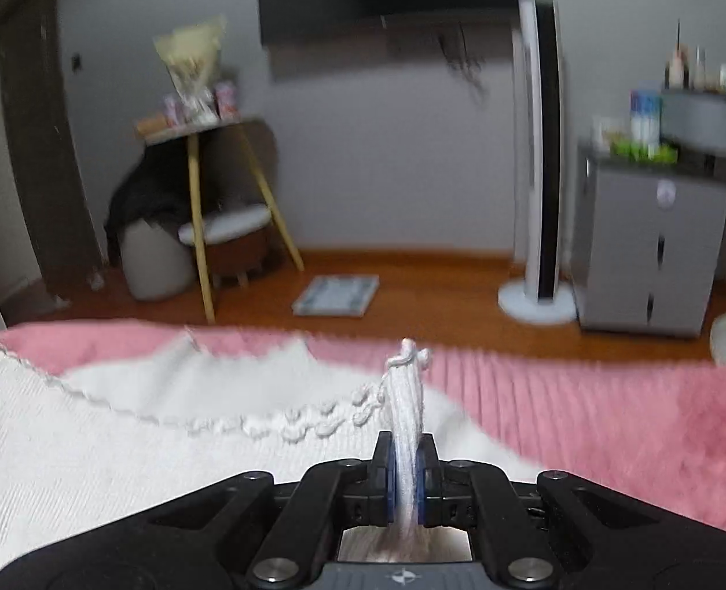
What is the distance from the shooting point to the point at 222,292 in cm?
177.2

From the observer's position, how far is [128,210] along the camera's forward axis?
1.60m

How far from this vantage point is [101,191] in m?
2.17

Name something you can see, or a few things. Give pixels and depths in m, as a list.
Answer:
- side table (224, 228): 1.601 m
- tower fan (539, 182): 1.181 m
- bathroom scale (337, 295): 1.573 m

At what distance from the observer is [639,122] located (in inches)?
42.92

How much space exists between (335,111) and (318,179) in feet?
0.96

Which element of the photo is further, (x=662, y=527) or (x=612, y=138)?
(x=612, y=138)

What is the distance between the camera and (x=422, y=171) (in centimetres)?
159.1

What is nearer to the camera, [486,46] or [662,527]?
[662,527]

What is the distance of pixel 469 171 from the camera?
153.0 centimetres

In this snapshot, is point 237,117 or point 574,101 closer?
point 574,101

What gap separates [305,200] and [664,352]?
4.814 ft

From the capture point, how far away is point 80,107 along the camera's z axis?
193.5 cm

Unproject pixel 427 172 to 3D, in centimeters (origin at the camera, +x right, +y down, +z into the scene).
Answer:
(23.7, -46.7, 158.7)

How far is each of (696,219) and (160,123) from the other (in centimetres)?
174.1

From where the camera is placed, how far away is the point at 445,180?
1579 millimetres

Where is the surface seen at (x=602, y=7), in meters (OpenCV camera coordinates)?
(0.723, -0.952, 0.997)

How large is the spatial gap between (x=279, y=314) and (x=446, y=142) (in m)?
0.87
